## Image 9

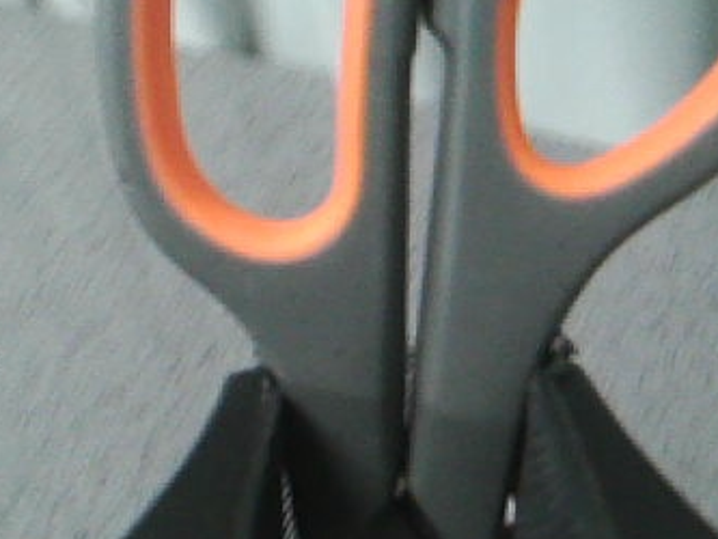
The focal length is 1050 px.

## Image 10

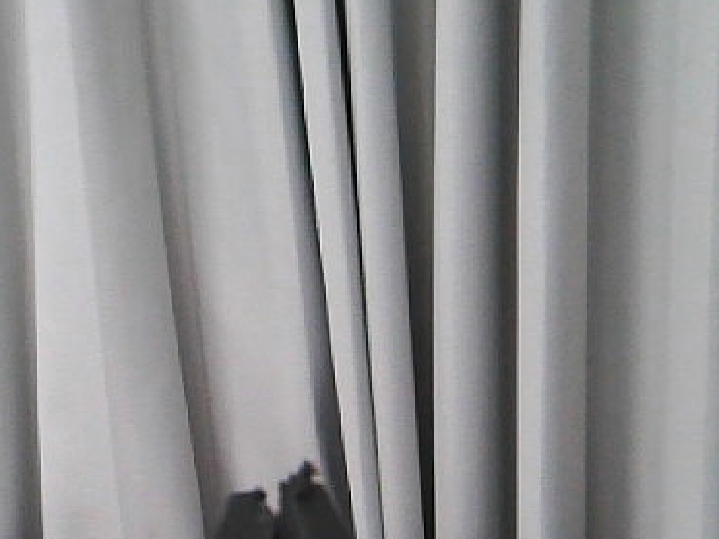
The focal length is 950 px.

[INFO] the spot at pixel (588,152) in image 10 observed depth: 70.0 cm
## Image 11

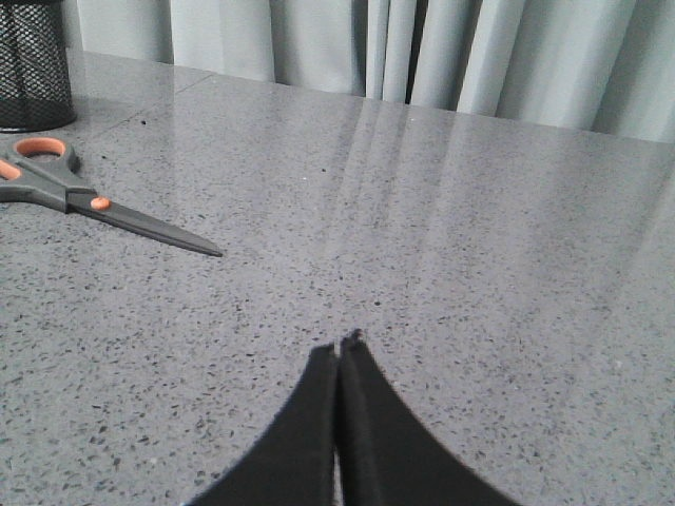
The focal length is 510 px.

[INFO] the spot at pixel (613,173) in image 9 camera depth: 12.1 cm
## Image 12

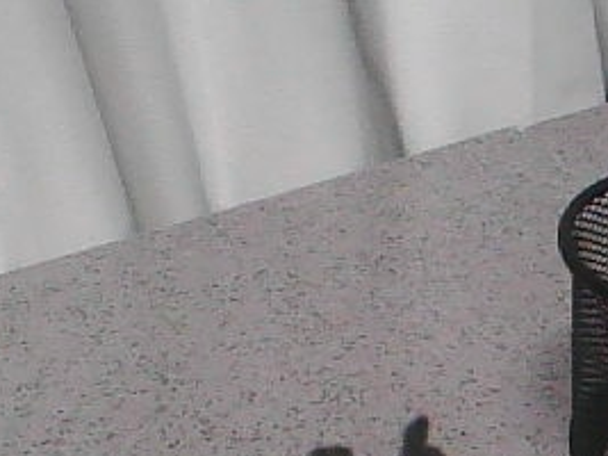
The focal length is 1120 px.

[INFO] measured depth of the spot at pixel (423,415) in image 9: 11.5 cm
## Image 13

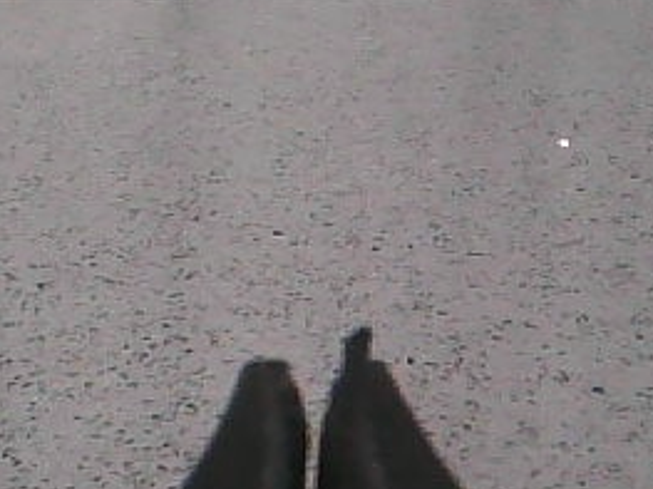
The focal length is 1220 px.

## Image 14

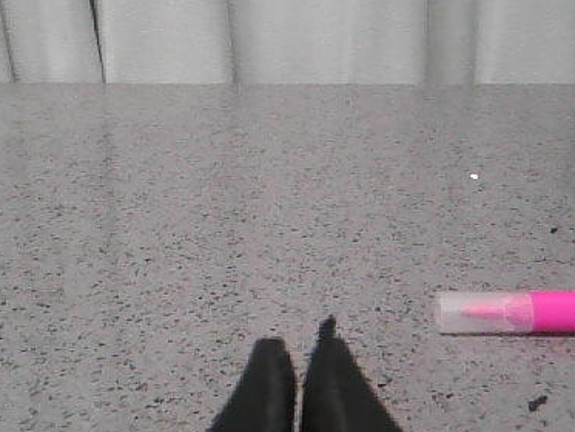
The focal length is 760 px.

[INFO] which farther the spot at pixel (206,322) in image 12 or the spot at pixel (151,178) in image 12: The spot at pixel (151,178) in image 12
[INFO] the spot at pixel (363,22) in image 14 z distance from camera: 58.4 cm
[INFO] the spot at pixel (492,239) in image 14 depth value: 36.1 cm
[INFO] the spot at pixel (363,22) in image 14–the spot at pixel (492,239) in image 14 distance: 27.9 cm
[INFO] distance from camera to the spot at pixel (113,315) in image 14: 30.4 cm
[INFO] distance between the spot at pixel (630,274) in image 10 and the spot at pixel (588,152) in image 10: 9.3 cm
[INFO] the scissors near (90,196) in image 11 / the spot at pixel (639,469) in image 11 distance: 30.4 cm
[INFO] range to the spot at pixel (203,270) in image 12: 54.5 cm
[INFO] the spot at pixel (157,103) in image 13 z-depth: 47.3 cm
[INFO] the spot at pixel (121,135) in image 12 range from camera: 57.2 cm
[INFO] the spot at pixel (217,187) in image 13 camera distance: 40.3 cm
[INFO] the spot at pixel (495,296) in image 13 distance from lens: 33.9 cm
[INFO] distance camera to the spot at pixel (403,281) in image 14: 32.6 cm
